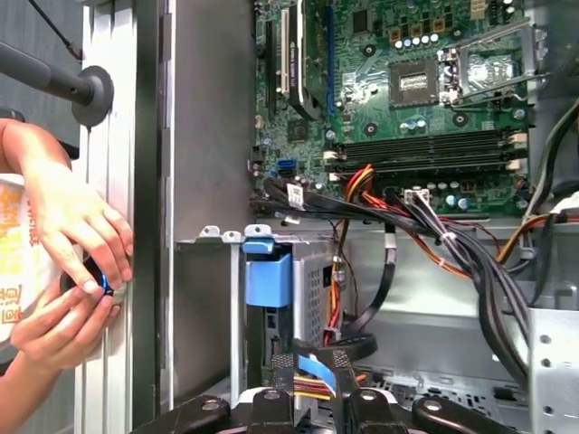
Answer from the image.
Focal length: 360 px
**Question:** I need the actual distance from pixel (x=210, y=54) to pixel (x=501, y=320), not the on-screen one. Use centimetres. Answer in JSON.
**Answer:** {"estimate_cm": 28.9}

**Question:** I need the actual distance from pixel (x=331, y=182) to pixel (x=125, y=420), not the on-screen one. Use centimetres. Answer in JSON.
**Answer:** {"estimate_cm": 40.3}

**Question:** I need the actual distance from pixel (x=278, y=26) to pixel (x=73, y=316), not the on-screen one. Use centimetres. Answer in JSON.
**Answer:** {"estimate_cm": 38.6}

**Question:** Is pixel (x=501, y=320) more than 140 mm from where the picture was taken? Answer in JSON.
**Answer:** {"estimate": true}

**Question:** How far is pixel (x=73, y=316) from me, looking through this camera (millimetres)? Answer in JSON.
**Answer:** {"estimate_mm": 400}

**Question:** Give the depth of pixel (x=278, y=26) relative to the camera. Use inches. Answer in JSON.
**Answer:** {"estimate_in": 14.4}

